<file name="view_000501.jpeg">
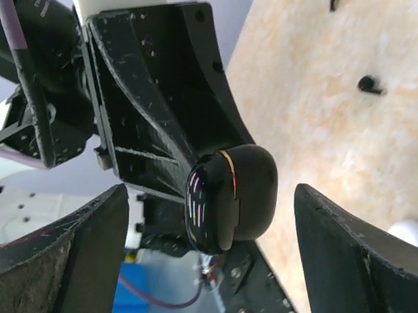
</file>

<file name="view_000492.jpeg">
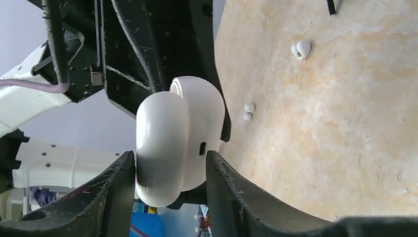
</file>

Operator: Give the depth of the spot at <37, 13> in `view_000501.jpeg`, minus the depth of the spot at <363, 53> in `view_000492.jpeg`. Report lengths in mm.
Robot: -50
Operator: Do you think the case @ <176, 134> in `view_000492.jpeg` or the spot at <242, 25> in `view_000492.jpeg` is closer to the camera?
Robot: case @ <176, 134> in `view_000492.jpeg`
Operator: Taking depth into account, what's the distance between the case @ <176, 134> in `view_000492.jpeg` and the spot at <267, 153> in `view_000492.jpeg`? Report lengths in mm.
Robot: 319
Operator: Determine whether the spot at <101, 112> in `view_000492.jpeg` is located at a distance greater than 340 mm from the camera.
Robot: Yes.
